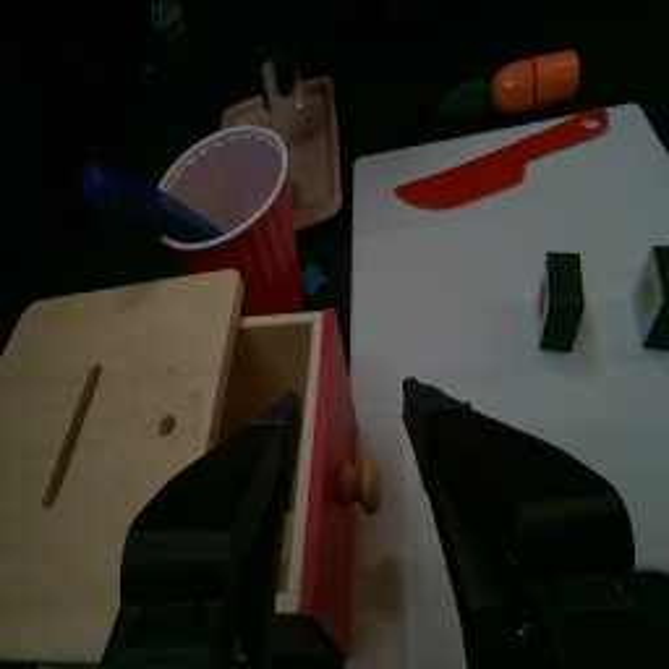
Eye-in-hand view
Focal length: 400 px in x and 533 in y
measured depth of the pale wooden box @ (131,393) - 0.192 meters
